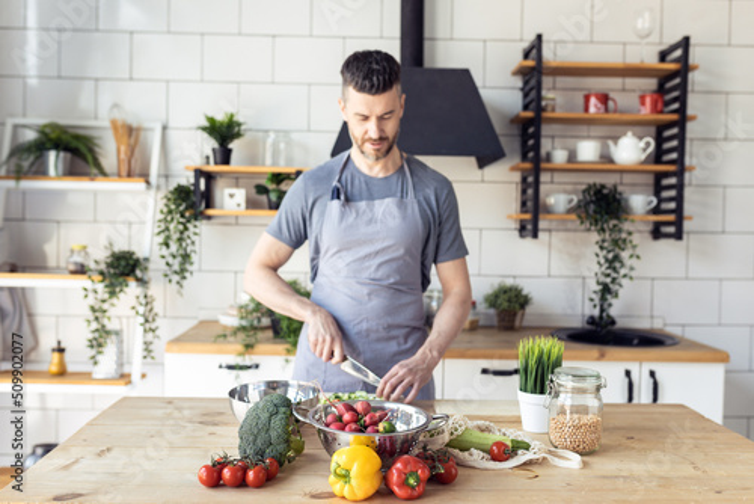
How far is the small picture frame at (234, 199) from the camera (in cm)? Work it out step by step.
Edges: (222, 199), (246, 199)
Actual size ≈ 11.2 cm
Size in pixels = 246 - 222 = 24 px
Focal length ≈ 710 px
Distance = focal length * actual size / size in pixels = 710 * 11.2 / 24 = 331.3 cm
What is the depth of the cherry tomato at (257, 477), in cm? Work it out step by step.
Edges: (256, 465), (255, 488)
Actual size ≈ 4.3 cm
Size in pixels = sqrt((256 - 255)^2 + (488 - 465)^2) = 23 px
Distance = focal length * actual size / size in pixels = 710 * 4.3 / 23 = 132.7 cm
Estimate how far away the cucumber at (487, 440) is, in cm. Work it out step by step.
Edges: (450, 439), (530, 446)
Actual size ≈ 17.3 cm
Size in pixels = sqrt((530 - 450)^2 + (446 - 439)^2) = 80 px
Distance = focal length * actual size / size in pixels = 710 * 17.3 / 80 = 153.5 cm
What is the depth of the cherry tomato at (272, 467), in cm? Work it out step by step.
Edges: (269, 457), (272, 480)
Actual size ≈ 4.3 cm
Size in pixels = sqrt((272 - 269)^2 + (480 - 457)^2) = 23 px
Distance = focal length * actual size / size in pixels = 710 * 4.3 / 23 = 132.7 cm
